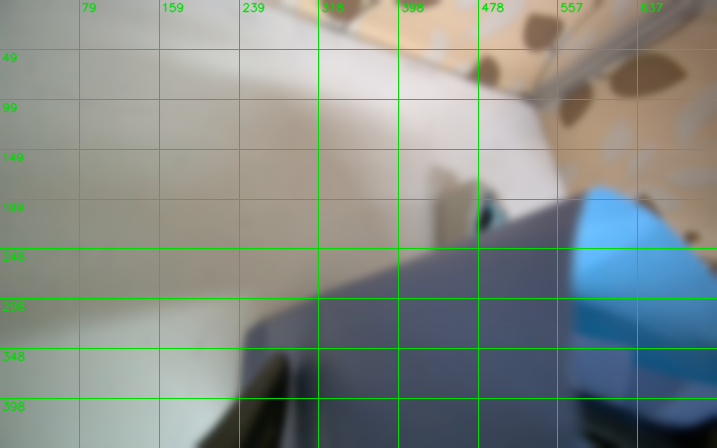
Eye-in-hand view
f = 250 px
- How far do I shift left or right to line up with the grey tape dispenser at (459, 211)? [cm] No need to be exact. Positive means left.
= -12
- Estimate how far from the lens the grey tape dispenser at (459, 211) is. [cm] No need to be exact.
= 29
